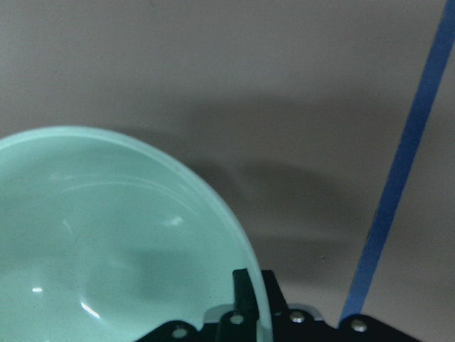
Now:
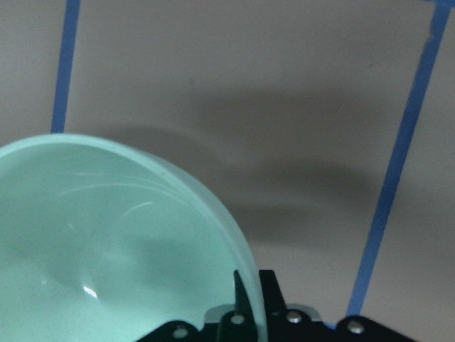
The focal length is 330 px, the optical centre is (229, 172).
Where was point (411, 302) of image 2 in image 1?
[426, 307]
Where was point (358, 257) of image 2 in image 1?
[360, 244]
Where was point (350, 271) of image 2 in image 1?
[348, 262]
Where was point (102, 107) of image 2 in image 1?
[33, 32]
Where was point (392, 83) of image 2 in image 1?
[415, 11]
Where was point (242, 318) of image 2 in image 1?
on the gripper
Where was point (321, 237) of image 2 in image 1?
[313, 216]
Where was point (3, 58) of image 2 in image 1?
out of view
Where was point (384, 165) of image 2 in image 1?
[400, 122]
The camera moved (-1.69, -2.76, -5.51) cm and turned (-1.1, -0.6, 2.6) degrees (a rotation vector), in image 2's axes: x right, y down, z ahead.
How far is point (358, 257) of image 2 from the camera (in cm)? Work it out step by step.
In image 1: (360, 244)
Lens distortion: small
Corrected for the turn = (360, 244) rotated by (1.1, 0.6, -2.6) degrees = (367, 232)
Shift in y = 232 - 257 = -25 px
Pixels from centre = 232 - 172 = 60 px
Depth = (focal length · move down - pixels from centre · move ahead) / shift = (330 · (-2.76) - 60 · (-5.51)) / (-25) = (-910.8 - (-330.6)) / (-25) = -580.2 / (-25) = 23.2 cm
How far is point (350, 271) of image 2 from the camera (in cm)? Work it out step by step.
In image 1: (348, 262)
Lens distortion: small
Corrected for the turn = (348, 262) rotated by (1.1, 0.6, -2.6) degrees = (355, 250)
Shift in y = 250 - 271 = -21 px
Pixels from centre = 250 - 172 = 78 px
Depth = (focal length · move down - pixels from centre · move ahead) / shift = (330 · (-2.76) - 78 · (-5.51)) / (-21) = (-910.8 - (-429.78)) / (-21) = -481.02 / (-21) = 22.9 cm
